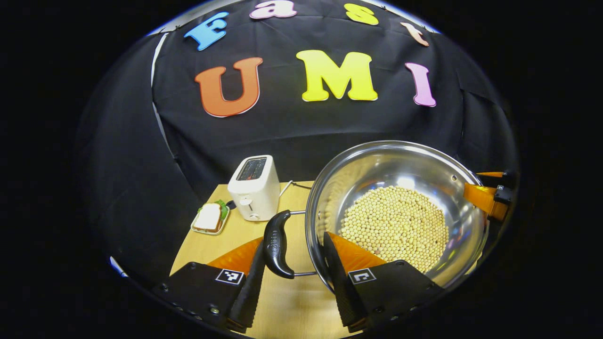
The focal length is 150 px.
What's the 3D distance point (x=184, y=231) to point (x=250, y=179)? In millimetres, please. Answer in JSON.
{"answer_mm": 636}
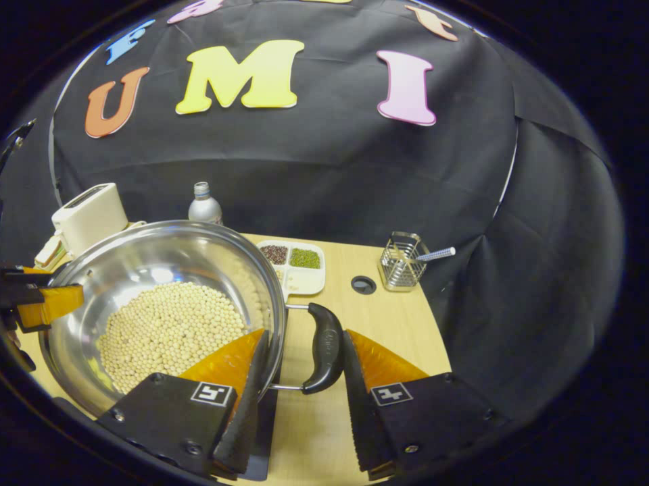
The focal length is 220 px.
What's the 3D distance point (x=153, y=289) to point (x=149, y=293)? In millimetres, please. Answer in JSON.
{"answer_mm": 8}
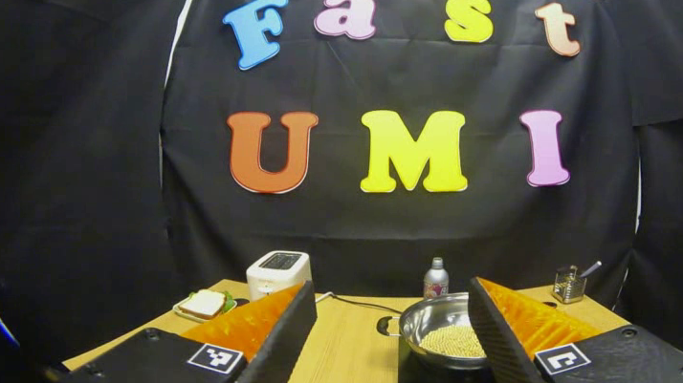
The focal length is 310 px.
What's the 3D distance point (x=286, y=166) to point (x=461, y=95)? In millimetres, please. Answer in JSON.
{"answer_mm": 639}
